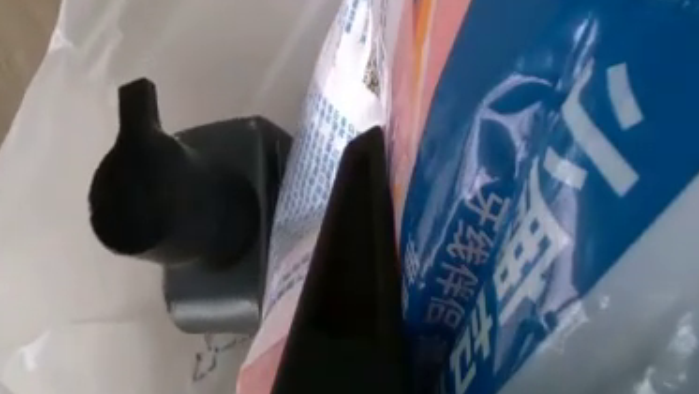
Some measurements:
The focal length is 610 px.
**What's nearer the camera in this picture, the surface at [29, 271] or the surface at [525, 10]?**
the surface at [525, 10]

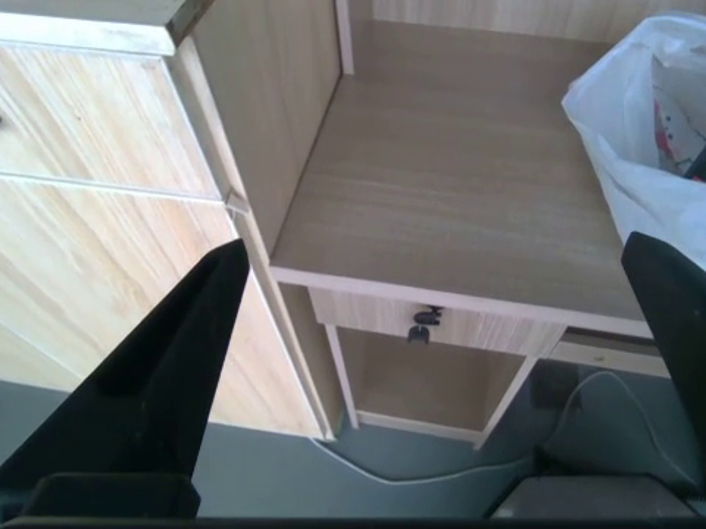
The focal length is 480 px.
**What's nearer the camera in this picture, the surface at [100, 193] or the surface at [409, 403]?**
the surface at [100, 193]

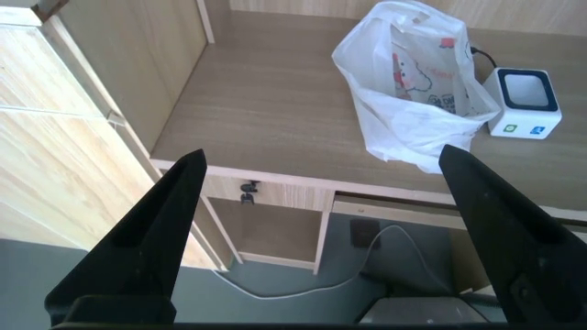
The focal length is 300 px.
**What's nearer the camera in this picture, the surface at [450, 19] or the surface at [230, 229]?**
the surface at [450, 19]

